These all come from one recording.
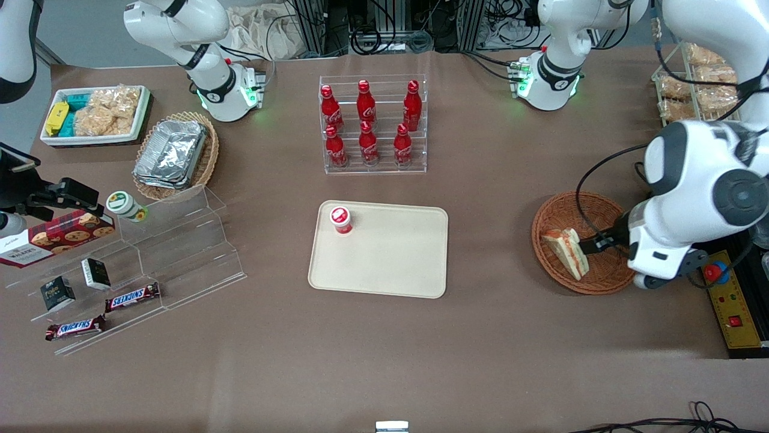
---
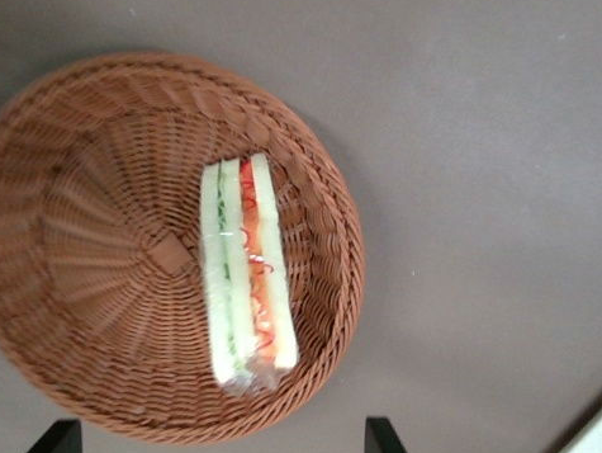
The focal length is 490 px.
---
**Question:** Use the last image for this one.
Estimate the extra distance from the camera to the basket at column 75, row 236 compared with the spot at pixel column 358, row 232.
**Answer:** 5.3 centimetres

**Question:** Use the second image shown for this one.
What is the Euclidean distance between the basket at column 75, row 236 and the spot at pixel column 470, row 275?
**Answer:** 30.9 centimetres

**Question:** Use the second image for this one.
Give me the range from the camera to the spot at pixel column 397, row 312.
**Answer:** 39.8 centimetres

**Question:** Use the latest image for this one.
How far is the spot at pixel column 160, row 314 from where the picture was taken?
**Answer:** 39.0 centimetres

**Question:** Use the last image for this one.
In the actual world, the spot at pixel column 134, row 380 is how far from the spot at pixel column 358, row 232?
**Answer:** 22.5 centimetres

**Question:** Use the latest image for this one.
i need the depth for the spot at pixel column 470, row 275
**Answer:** 38.6 centimetres

